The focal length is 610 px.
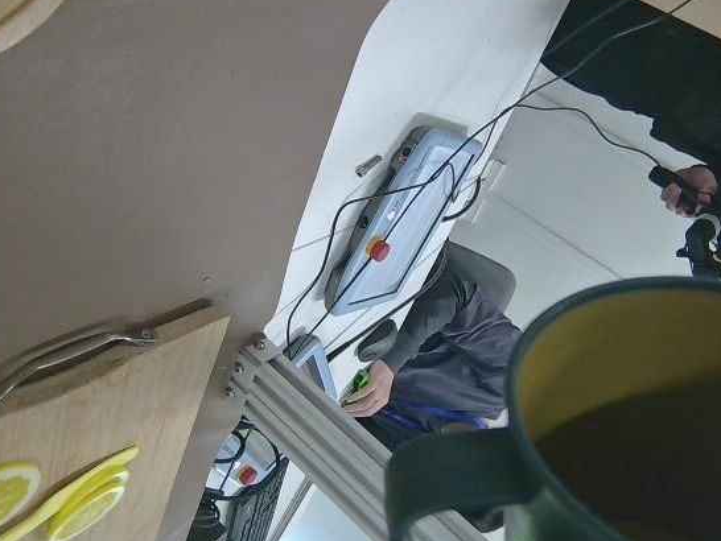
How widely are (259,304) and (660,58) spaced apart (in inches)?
37.92

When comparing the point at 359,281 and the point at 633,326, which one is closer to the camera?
the point at 633,326

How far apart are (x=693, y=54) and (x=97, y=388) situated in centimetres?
111.9

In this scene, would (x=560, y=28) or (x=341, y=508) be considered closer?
(x=341, y=508)

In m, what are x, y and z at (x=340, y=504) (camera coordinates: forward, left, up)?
(0.500, 0.017, -0.190)

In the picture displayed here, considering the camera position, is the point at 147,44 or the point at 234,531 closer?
the point at 147,44

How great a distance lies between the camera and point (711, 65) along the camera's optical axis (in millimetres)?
1065

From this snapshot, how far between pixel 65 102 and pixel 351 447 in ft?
1.082

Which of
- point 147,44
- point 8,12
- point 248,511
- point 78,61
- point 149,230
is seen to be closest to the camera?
point 8,12

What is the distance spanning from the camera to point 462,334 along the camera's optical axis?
4.714 feet

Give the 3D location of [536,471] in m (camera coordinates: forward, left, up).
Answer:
(0.117, -0.033, -0.038)

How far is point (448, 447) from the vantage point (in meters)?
0.128

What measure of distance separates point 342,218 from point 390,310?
381mm

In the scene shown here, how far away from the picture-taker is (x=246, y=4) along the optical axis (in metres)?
0.305

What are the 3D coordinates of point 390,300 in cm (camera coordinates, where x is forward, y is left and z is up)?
(103.8, -5.0, -5.0)

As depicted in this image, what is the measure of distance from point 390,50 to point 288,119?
288 millimetres

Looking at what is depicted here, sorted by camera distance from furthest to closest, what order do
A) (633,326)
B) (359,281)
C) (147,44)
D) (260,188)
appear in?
(359,281) > (260,188) > (147,44) > (633,326)

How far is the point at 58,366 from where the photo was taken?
35.5cm

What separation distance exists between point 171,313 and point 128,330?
0.110 ft

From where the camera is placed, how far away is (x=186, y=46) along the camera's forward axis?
292mm

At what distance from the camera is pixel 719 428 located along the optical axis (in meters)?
0.159

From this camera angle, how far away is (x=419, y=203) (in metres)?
0.880

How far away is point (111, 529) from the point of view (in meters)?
0.513
